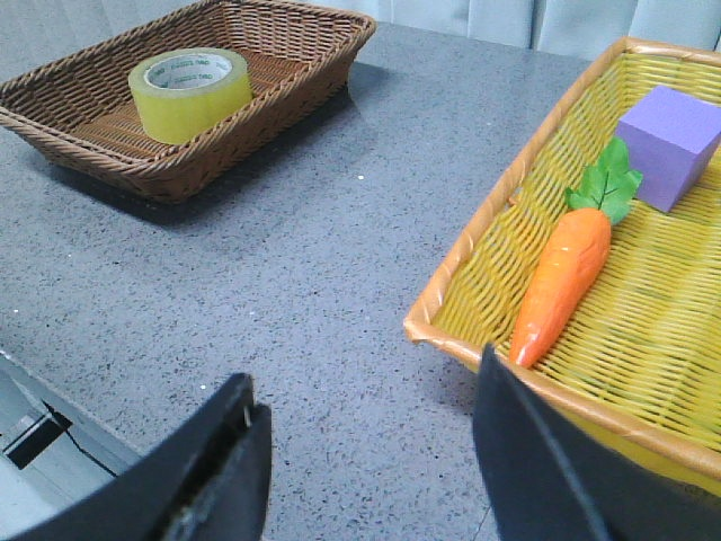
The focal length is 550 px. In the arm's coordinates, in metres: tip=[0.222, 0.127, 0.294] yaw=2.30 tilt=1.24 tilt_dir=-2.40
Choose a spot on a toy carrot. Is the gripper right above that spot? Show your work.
Toy carrot: at (564, 277)
Going straight down, the gripper lands: below the picture
Gap right in the picture ≈ 0.116 m
Gap up in the picture ≈ 0.189 m
Picture right, in the arm's axes = (cos(yaw), sin(yaw)) = (cos(2.30), sin(2.30)) = (-0.666, 0.746)
Picture up, in the arm's axes = (-sin(yaw), cos(yaw)) = (-0.746, -0.666)
Move = gap right * picture right + gap up * picture up = 0.116 * (-0.666, 0.746) + 0.189 * (-0.746, -0.666) = (-0.218, -0.039) m
New position = tip + move = (0.222, 0.127) + (-0.218, -0.039) = (0.004, 0.088) m
Length of the move = sqrt((-0.218)^2 + (-0.039)^2) = 0.221 m
Lined up (within 0.02 m)? 0.221 >= 0.02, so no
